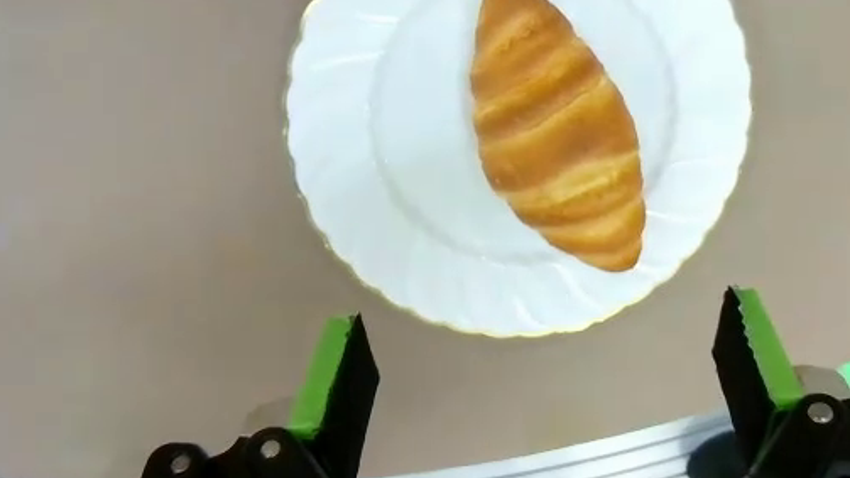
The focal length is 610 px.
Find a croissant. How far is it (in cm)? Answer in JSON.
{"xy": [553, 124], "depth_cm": 25.2}
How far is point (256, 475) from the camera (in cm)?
8.9
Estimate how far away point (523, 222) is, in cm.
28.1
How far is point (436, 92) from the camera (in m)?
0.281
